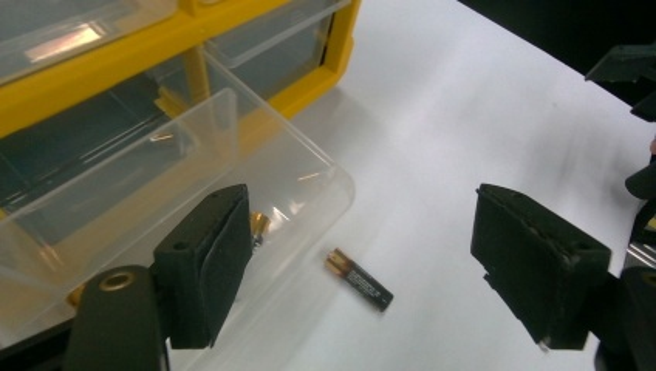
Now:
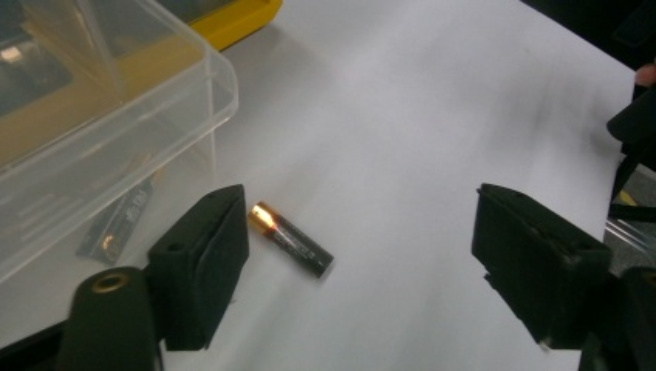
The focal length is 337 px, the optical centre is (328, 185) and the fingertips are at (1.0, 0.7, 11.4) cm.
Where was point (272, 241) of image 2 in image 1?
[346, 281]
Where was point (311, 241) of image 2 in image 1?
[376, 282]
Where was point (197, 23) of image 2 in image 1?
[279, 97]
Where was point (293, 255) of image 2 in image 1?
[362, 293]
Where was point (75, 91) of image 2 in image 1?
[195, 156]
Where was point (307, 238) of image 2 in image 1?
[373, 280]
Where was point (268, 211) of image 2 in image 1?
[342, 256]
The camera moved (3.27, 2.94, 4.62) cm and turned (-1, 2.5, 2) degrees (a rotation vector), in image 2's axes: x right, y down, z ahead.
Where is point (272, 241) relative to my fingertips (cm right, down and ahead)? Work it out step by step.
Match in image 1: (346, 281)
Lens distortion: small
Corrected for the turn = (346, 281) rotated by (1, -2.5, -2) degrees = (334, 274)
Shift in x = 334 - 272 = 62 px
Pixels from centre = 334 - 328 = 6 px
Depth = (focal length * move right - pixels from centre * move ahead) / shift = (337 * 3.27 - 6 * 4.62) / 62 = (1101.99 - 27.72) / 62 = 1074.27 / 62 = 17.3 cm
Right of the camera = (x - centre x) * depth / focal length = (272 - 328) * 17.3 / 337 = -2.9 cm
Down from the camera = (y - centre y) * depth / focal length = (241 - 185) * 17.3 / 337 = 2.9 cm
From the fingertips = (right, down, depth) - fingertips = (-2.9, 2.9, 17.3) - (1.0, 0.7, 11.4) = (-3.9, 2.2, 5.9) cm
Between the fingers? no
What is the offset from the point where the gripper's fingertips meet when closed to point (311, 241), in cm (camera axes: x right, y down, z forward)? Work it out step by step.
Match in image 1: (376, 282)
Lens distortion: small
Corrected for the turn = (376, 282) rotated by (1, -2.5, -2) degrees = (364, 274)
Shift in x = 364 - 311 = 53 px
Pixels from centre = 364 - 328 = 36 px
Depth = (focal length * move right - pixels from centre * move ahead) / shift = (337 * 3.27 - 36 * 4.62) / 53 = (1101.99 - 166.32) / 53 = 935.67 / 53 = 17.7 cm
Right of the camera = (x - centre x) * depth / focal length = (311 - 328) * 17.7 / 337 = -0.9 cm
Down from the camera = (y - centre y) * depth / focal length = (241 - 185) * 17.7 / 337 = 2.9 cm
From the fingertips = (right, down, depth) - fingertips = (-0.9, 2.9, 17.7) - (1.0, 0.7, 11.4) = (-1.9, 2.2, 6.3) cm
Between the fingers? no
